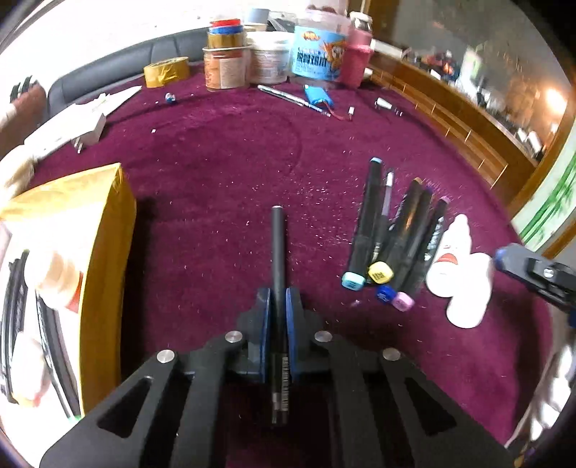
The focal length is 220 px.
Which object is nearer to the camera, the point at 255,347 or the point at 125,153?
the point at 255,347

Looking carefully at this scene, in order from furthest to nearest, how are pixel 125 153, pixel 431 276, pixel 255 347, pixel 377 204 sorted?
pixel 125 153
pixel 377 204
pixel 431 276
pixel 255 347

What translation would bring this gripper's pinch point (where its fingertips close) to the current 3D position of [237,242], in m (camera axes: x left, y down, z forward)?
(0.026, -0.031, 0.017)

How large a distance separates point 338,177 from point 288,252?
97mm

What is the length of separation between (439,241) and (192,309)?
0.19 meters

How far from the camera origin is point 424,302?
132 mm

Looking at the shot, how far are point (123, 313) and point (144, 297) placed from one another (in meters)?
0.02

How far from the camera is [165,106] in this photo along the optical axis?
0.889 feet

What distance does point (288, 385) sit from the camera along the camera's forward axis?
0.09 m

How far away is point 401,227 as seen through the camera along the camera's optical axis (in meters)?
0.15

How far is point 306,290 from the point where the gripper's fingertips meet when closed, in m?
0.02

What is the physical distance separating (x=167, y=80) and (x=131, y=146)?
0.26 meters

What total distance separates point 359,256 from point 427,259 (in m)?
0.06

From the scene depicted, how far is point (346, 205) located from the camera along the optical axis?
177 mm

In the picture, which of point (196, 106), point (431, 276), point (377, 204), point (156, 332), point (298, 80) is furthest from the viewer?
point (298, 80)

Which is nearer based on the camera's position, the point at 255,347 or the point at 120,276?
the point at 255,347

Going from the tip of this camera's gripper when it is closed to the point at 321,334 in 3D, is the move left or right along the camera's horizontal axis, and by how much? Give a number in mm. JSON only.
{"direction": "right", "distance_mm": 18}

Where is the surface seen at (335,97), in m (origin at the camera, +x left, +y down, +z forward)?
(-0.102, -0.245, 0.326)

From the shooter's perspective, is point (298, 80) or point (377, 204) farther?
point (298, 80)

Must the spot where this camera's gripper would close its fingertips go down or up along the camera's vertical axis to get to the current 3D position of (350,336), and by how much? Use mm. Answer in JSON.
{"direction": "down", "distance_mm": 24}

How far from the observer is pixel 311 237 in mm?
156

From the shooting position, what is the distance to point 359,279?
0.409 feet

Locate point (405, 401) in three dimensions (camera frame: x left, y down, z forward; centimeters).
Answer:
(-3.7, 4.7, 4.3)

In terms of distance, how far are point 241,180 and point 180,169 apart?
2.40 inches

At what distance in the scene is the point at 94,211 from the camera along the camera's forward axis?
0.14 meters

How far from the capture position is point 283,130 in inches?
9.37

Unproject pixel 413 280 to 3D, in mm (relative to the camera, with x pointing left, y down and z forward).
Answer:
(-92, 29, 127)
